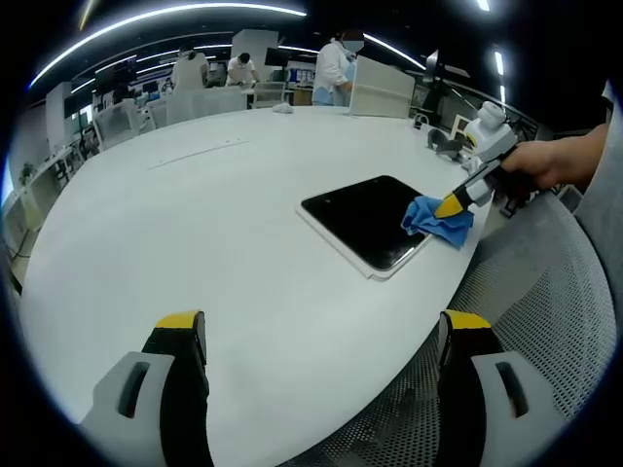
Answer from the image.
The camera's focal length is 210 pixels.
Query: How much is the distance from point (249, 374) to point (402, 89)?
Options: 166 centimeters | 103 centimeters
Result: 166 centimeters
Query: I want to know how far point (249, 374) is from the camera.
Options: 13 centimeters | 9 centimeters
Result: 13 centimeters
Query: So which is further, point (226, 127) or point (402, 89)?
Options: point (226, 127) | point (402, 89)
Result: point (402, 89)
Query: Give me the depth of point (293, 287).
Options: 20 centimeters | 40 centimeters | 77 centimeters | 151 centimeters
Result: 20 centimeters
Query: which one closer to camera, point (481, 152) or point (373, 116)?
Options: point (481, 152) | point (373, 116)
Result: point (481, 152)
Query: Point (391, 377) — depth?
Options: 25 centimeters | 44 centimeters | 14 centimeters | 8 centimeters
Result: 14 centimeters
